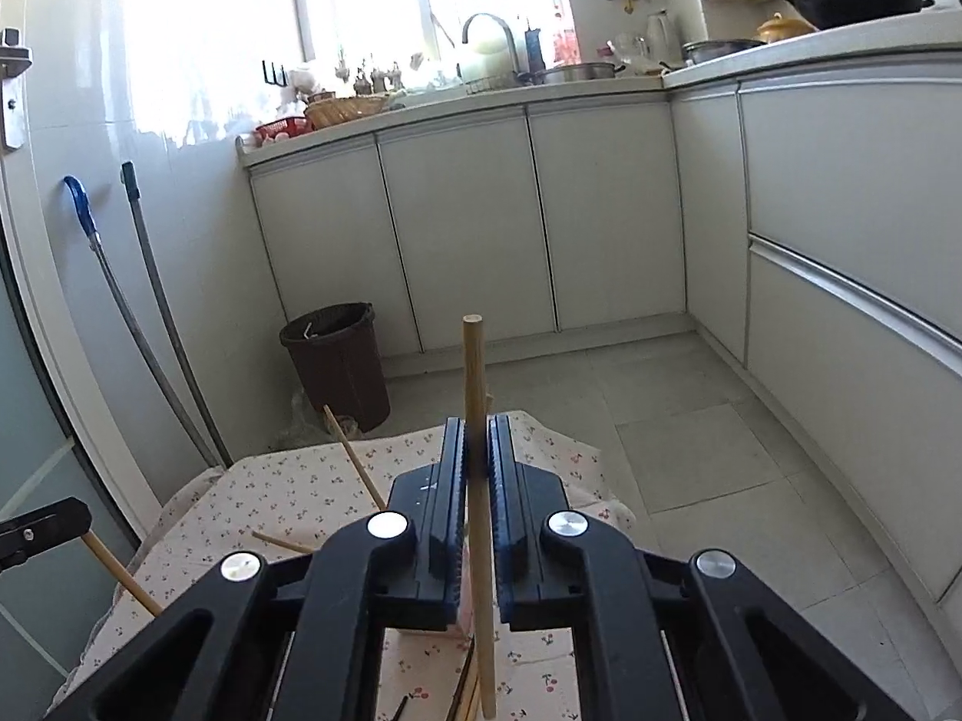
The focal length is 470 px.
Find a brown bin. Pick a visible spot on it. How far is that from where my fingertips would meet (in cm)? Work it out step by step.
Where the fingertips would meet: pixel (481, 448), depth ≈ 12.9 cm
Brown bin: pixel (334, 352), depth ≈ 108.2 cm
Ahead = object depth − fingertip depth = 108.2 − 12.9 = 95.3 cm
Right of the fingertips ≈ -33.9 cm
Down from the fingertips ≈ 4.5 cm
Distance = √(ahead² + right² + down²) = √(95.3² + (-33.9)² + 4.5²) = 101.2 cm
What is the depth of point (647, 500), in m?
0.79
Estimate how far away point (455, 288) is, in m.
1.32
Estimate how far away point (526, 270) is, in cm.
129.5
